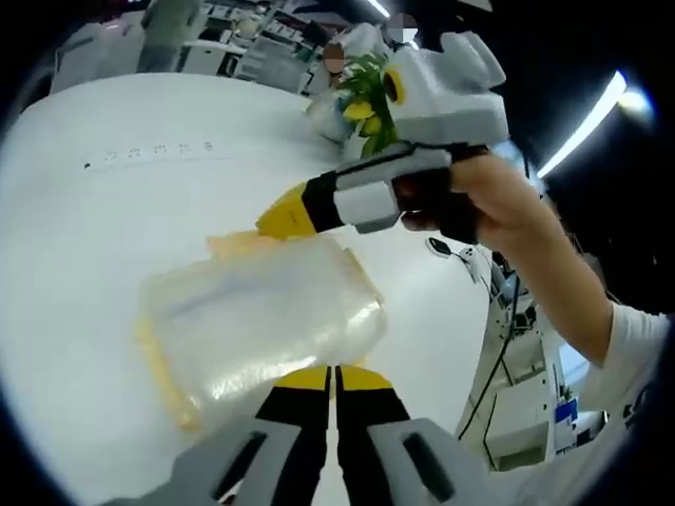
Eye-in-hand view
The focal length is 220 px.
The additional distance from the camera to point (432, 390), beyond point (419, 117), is 16.5 cm.
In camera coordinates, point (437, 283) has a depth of 44.7 cm.
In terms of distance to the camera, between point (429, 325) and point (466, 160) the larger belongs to point (429, 325).
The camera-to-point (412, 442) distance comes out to 4.6 cm.
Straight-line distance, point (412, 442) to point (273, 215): 12.9 cm.
